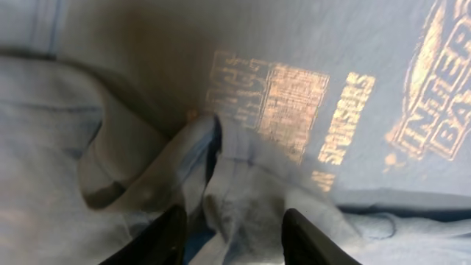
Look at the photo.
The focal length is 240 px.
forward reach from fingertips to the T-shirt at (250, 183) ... 0.5 in
